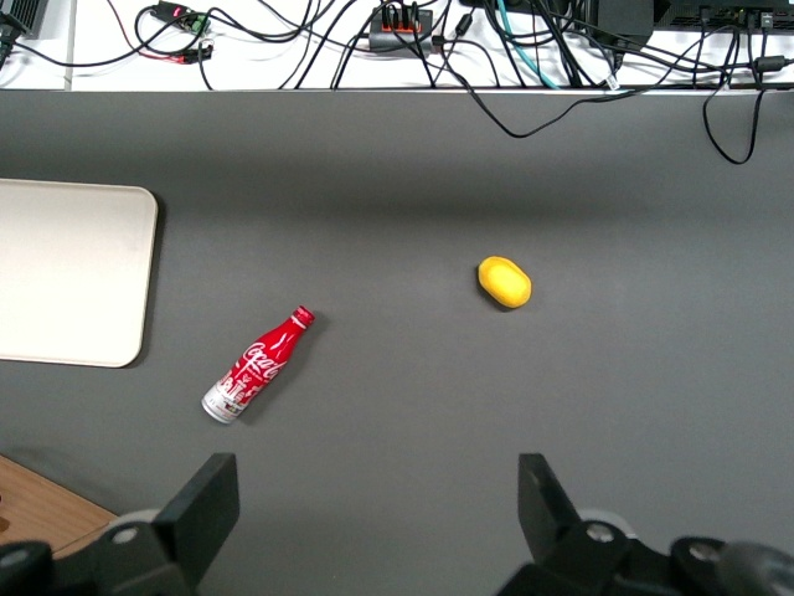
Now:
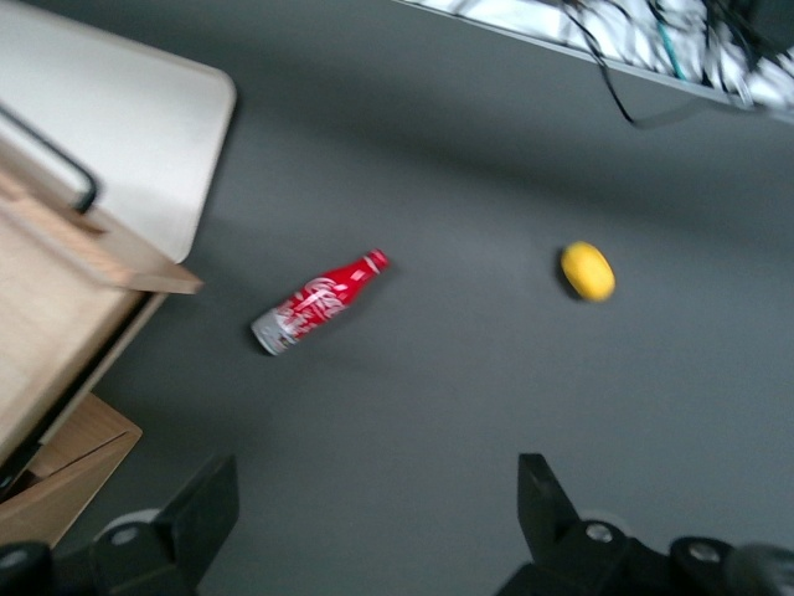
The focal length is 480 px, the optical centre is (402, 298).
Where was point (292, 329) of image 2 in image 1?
[235, 396]
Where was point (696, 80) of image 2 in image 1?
[566, 84]
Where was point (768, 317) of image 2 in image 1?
[704, 283]
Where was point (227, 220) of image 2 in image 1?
[169, 312]
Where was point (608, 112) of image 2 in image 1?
[490, 133]
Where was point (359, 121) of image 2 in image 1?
[266, 198]
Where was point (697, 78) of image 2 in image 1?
[567, 83]
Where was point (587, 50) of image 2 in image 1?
[457, 86]
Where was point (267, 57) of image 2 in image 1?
[179, 166]
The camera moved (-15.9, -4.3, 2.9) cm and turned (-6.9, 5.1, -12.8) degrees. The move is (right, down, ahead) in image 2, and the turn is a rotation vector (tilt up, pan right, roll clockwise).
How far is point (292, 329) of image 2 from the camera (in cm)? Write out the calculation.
In image 1: (235, 396)
Lens distortion: small
Without the rotation = (235, 396) rotated by (6.9, -5.1, 12.8) degrees = (176, 295)
Shift in x = 176 - 292 = -116 px
Pixels from centre = 176 - 402 = -226 px
Depth = (focal length * move right - pixels from centre * move ahead) / shift = (480 * (-15.9) - (-226) * 2.9) / (-116) = (-7632 - (-655.4)) / (-116) = -6976.6 / (-116) = 60.1 cm
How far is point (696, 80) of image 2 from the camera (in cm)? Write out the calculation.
In image 1: (566, 84)
Lens distortion: small
Without the rotation = (566, 84) rotated by (6.9, -5.1, 12.8) degrees = (578, 58)
Shift in x = 578 - 696 = -118 px
Pixels from centre = 578 - 402 = 176 px
Depth = (focal length * move right - pixels from centre * move ahead) / shift = (480 * (-15.9) - 176 * 2.9) / (-118) = (-7632 - 510.4) / (-118) = -8142.4 / (-118) = 69.0 cm
